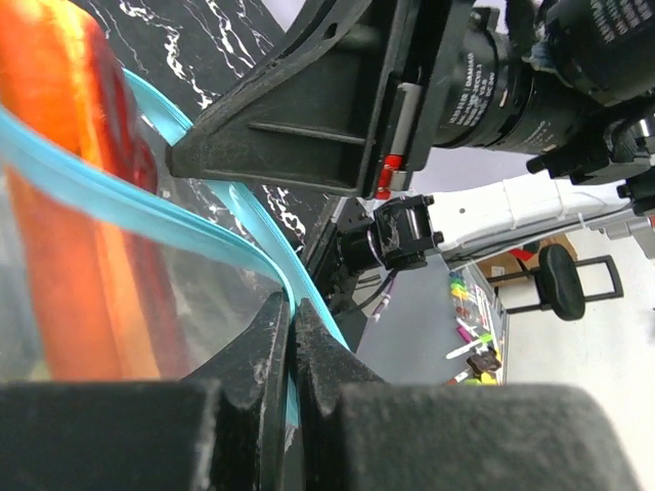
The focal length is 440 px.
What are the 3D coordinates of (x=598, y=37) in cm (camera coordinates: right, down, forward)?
(10.9, -8.5, 18.6)

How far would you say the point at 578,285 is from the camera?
1926mm

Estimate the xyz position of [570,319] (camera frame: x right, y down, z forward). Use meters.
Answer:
(0.975, 0.300, 1.836)

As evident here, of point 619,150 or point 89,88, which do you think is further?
point 619,150

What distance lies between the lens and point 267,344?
0.097 m

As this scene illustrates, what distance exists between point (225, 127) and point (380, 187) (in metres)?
0.069

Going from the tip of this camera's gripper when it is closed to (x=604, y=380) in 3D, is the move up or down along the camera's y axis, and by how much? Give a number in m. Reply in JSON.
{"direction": "down", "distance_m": 0.642}

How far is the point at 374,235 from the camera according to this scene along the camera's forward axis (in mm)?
575

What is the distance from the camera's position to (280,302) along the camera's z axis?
5.18 inches

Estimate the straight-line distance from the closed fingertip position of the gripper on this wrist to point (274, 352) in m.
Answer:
0.055

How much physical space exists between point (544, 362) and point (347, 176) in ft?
8.554

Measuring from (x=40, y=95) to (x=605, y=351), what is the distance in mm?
2711

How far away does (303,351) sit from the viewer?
0.310 feet

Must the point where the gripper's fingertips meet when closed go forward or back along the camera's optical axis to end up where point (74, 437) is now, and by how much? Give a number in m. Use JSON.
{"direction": "back", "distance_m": 0.118}

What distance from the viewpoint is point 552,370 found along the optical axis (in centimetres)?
239.6

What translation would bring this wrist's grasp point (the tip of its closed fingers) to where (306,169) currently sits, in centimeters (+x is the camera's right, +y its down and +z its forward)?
(0.3, -5.3, 4.3)

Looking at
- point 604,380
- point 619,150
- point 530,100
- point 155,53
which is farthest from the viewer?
point 604,380

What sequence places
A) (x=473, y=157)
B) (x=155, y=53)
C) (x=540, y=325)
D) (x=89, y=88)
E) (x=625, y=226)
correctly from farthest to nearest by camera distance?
(x=540, y=325) → (x=473, y=157) → (x=625, y=226) → (x=155, y=53) → (x=89, y=88)

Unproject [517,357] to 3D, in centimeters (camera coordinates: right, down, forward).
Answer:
(105.4, 62.7, 252.8)

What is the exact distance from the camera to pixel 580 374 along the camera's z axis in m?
2.313

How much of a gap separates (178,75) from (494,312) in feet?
2.723

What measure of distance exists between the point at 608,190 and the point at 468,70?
0.381 meters

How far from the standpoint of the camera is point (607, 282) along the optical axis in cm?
207.3

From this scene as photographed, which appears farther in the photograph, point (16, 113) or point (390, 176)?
point (390, 176)

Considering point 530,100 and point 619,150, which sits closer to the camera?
point 530,100

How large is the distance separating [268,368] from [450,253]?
0.804 meters

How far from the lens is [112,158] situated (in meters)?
0.148
